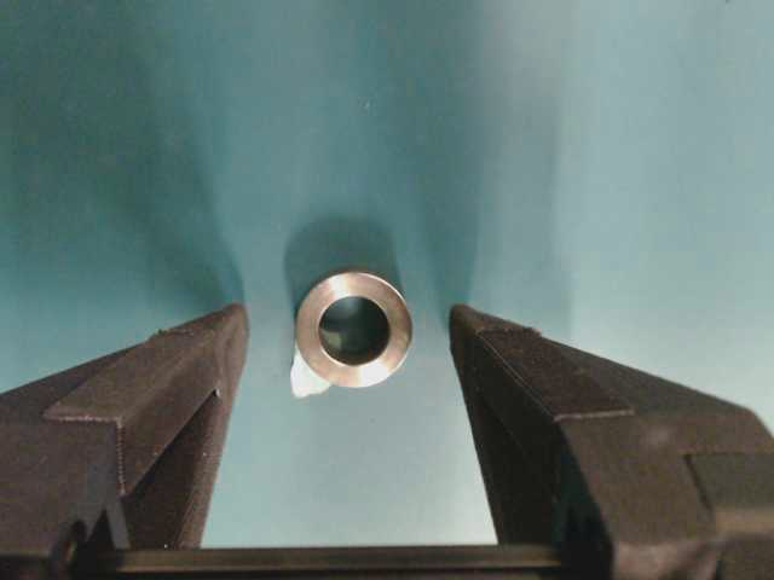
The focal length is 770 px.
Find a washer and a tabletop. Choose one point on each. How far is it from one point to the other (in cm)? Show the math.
Washer: at (354, 330), depth ≈ 16.3 cm
Tabletop: at (630, 181), depth ≈ 15.9 cm
Gap in the image plane ≈ 6.5 cm
Depth gap = 16.3 - 15.9 = 0.4 cm
Total distance = √(gap in the image plane² + depth gap²) = √(6.5² + 0.4²) = 6.5 cm
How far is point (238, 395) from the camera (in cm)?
16.3
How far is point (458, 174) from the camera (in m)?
0.158
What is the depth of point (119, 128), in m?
0.153
